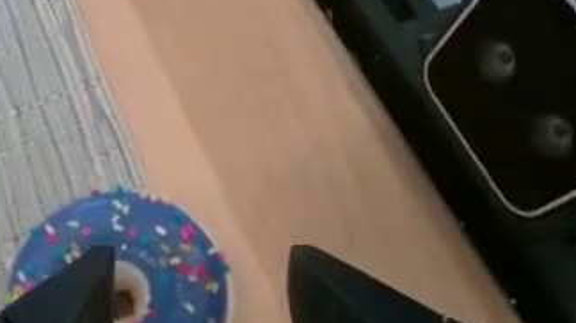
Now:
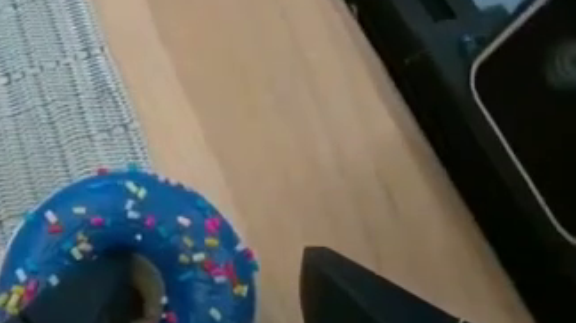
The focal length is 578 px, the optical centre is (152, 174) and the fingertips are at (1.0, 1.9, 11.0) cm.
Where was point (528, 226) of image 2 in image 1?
[483, 201]
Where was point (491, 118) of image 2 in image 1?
[444, 109]
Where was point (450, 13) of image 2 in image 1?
[411, 13]
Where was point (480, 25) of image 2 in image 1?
[436, 24]
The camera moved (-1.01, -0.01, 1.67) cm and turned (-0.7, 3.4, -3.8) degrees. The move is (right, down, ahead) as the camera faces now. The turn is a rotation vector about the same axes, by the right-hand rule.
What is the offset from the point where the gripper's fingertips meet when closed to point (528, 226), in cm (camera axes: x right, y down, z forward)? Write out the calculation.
In image 1: (483, 201)
Lens distortion: small
Without the rotation = (483, 201) rotated by (0.7, -3.4, 3.8) degrees = (437, 213)
Shift in x = 437 − 528 = -91 px
Pixels from centre = 437 − 152 = 285 px
Depth = (focal length × move right − pixels from centre × move ahead) / shift = (578 × (-1.01) − 285 × 1.67) / (-91) = (-583.78 − 475.95) / (-91) = -1059.73 / (-91) = 11.6 cm
Right of the camera = (x − centre x) × depth / focal length = (528 − 152) × 11.6 / 578 = 7.5 cm
Down from the camera = (y − centre y) × depth / focal length = (226 − 174) × 11.6 / 578 = 1.0 cm
From the fingertips = (right, down, depth) − fingertips = (7.5, 1.0, 11.6) − (1.0, 1.9, 11.0) = (6.5, -0.9, 0.6) cm
Would closing now pinch that exact spot? no
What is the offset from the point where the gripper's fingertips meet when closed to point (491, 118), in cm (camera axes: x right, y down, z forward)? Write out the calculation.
In image 1: (444, 109)
Lens distortion: small
Without the rotation = (444, 109) rotated by (0.7, -3.4, 3.8) degrees = (406, 122)
Shift in x = 406 − 491 = -85 px
Pixels from centre = 406 − 152 = 254 px
Depth = (focal length × move right − pixels from centre × move ahead) / shift = (578 × (-1.01) − 254 × 1.67) / (-85) = (-583.78 − 424.18) / (-85) = -1007.96 / (-85) = 11.9 cm
Right of the camera = (x − centre x) × depth / focal length = (491 − 152) × 11.9 / 578 = 7.0 cm
Down from the camera = (y − centre y) × depth / focal length = (118 − 174) × 11.9 / 578 = -1.2 cm
From the fingertips = (right, down, depth) − fingertips = (7.0, -1.2, 11.9) − (1.0, 1.9, 11.0) = (6.0, -3.1, 0.9) cm
Would closing now pinch that exact spot? no
